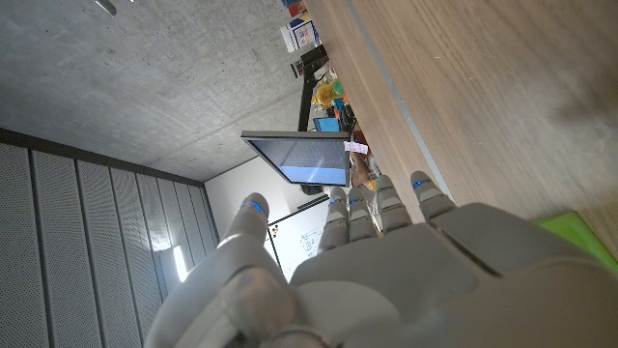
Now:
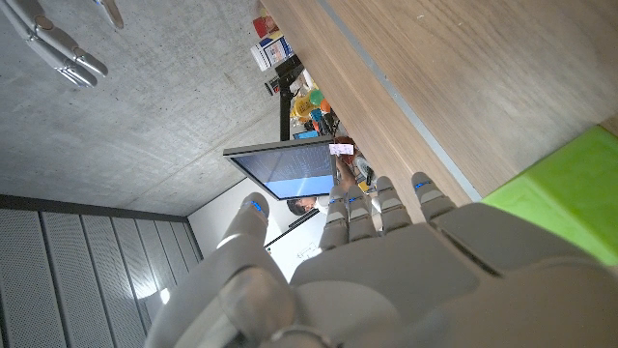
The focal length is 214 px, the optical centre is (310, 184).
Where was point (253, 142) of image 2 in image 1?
[273, 121]
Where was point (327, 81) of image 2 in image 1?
[349, 81]
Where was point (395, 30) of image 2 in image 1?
[413, 60]
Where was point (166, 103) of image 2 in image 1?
[193, 73]
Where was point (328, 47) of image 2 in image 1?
[353, 51]
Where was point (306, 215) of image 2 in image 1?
[316, 199]
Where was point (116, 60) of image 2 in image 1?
[150, 26]
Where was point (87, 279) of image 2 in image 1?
[112, 226]
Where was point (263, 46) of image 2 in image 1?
[292, 27]
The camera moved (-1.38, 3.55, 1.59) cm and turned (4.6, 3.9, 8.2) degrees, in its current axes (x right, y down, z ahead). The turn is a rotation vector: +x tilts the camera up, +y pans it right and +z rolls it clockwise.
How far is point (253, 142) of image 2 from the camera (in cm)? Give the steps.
Match in image 1: (273, 121)
Lens distortion: small
Without the rotation = (273, 121) rotated by (-4.6, -3.9, -8.2) degrees = (251, 145)
Parallax in y = 145 - 142 = 3 px, too small to triangulate
Estimated depth ≈ 203.1 cm
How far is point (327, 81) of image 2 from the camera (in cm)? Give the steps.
Match in image 1: (349, 81)
Lens distortion: small, but non-square pixels can throw off triangulation
Estimated depth ≈ 51.0 cm
